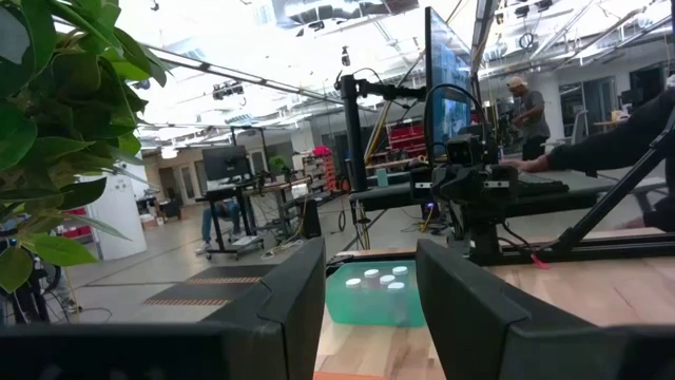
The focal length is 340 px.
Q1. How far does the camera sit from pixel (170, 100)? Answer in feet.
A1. From the viewpoint of this photo, pixel (170, 100) is 15.4 ft away.

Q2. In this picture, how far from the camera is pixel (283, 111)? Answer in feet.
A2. In this image, the depth of pixel (283, 111) is roughly 15.5 ft.

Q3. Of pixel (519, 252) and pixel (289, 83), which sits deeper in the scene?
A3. As for pixel (519, 252) and pixel (289, 83), the farther away is pixel (289, 83).

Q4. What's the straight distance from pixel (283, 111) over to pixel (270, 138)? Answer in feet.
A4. The real-world distance between pixel (283, 111) and pixel (270, 138) is approximately 1.4 ft.

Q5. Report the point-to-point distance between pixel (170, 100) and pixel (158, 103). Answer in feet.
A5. Straight-line distance, pixel (170, 100) to pixel (158, 103): 0.6 ft.

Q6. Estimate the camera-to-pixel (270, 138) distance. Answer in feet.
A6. The camera sees pixel (270, 138) at a depth of 15.6 ft.

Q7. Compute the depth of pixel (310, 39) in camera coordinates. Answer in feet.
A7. Looking through the camera, pixel (310, 39) is about 14.2 ft away.

